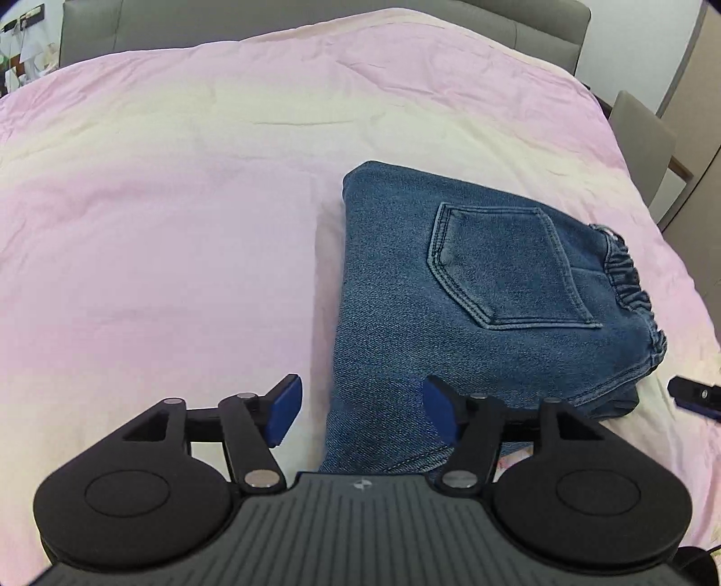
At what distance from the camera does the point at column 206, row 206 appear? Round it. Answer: Relative to the camera, the point at column 206, row 206 sits at a depth of 28 cm.
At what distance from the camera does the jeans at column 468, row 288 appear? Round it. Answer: Relative to the camera, the jeans at column 468, row 288 sits at a depth of 23 cm.
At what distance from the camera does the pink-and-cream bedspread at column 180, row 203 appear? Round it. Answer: Relative to the camera, the pink-and-cream bedspread at column 180, row 203 sits at a depth of 27 cm.
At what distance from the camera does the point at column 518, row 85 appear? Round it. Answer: Relative to the camera, the point at column 518, row 85 sits at a depth of 62 cm.
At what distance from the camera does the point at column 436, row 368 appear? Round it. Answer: Relative to the camera, the point at column 436, row 368 sits at a depth of 19 cm.
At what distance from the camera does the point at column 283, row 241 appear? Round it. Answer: Relative to the camera, the point at column 283, row 241 sits at a depth of 28 cm.
